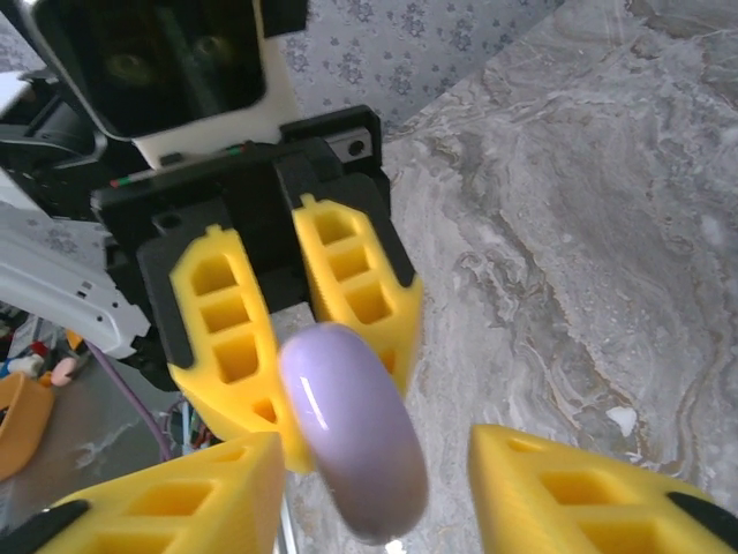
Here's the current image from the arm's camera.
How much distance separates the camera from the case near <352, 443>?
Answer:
approximately 8.4 cm
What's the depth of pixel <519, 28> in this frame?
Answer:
approximately 72.9 cm
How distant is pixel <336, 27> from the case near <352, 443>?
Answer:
approximately 68.0 cm
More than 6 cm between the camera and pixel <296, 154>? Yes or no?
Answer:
yes
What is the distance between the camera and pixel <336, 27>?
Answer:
approximately 64.0 cm
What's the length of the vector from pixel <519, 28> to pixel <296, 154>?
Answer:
approximately 74.7 cm
